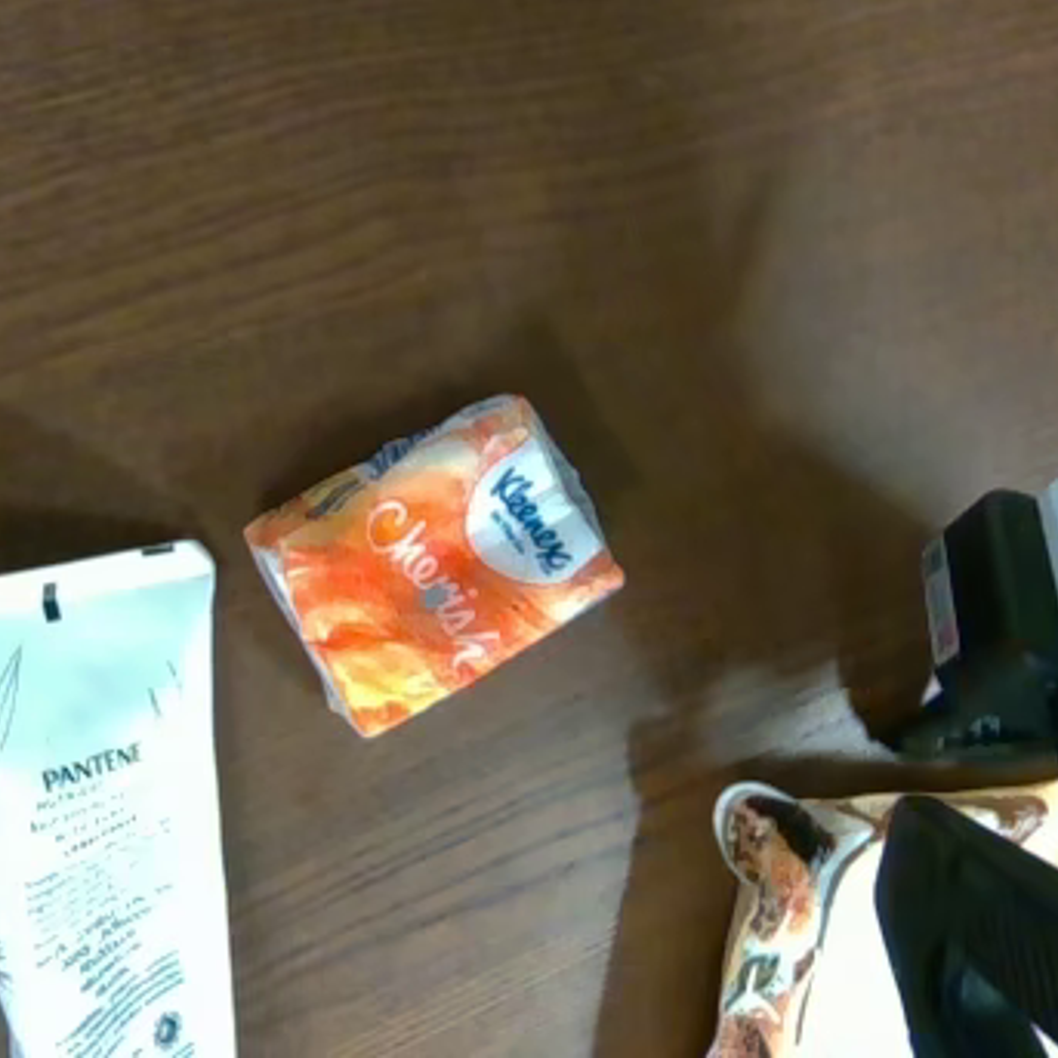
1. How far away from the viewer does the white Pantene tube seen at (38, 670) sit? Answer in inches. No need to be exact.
8 inches
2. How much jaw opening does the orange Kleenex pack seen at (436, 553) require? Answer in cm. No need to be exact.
7 centimeters
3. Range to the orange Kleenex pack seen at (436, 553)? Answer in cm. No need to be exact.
22 centimeters
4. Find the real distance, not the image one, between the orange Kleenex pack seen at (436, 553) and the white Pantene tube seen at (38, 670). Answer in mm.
86 millimeters
